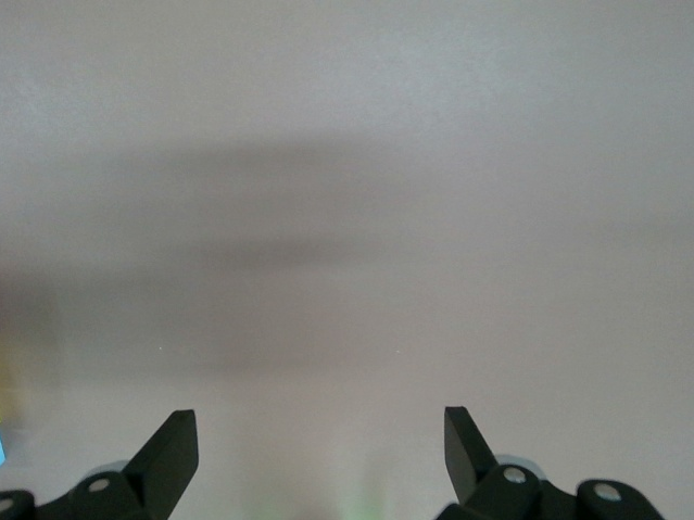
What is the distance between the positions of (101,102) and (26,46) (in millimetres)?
85

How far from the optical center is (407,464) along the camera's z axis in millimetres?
610

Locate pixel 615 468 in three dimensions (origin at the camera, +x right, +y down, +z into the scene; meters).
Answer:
(0.397, 0.309, 0.612)

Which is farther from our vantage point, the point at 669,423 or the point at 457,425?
the point at 669,423

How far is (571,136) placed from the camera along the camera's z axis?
0.460m

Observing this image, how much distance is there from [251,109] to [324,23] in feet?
0.376

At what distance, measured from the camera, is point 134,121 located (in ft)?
1.495

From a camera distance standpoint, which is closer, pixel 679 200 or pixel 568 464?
pixel 679 200

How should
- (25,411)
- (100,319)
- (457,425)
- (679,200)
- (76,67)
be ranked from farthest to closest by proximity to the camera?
(25,411)
(100,319)
(679,200)
(76,67)
(457,425)

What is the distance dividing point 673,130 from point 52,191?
2.301 ft

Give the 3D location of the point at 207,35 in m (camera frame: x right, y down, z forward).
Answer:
(-0.142, -0.230, 0.428)

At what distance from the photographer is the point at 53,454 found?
0.605 metres

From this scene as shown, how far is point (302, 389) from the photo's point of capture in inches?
22.36

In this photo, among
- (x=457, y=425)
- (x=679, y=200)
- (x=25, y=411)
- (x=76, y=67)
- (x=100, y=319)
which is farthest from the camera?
(x=25, y=411)

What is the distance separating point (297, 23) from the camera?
42.5cm

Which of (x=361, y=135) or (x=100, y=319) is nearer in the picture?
(x=361, y=135)

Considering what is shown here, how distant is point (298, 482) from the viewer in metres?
0.622

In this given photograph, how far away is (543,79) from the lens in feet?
1.447

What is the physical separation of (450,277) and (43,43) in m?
0.508

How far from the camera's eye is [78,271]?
1.681 feet

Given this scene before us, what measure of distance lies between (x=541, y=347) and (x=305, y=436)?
1.133ft

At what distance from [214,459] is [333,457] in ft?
0.572

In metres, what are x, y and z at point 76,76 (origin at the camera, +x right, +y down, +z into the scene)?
(-0.285, -0.194, 0.441)
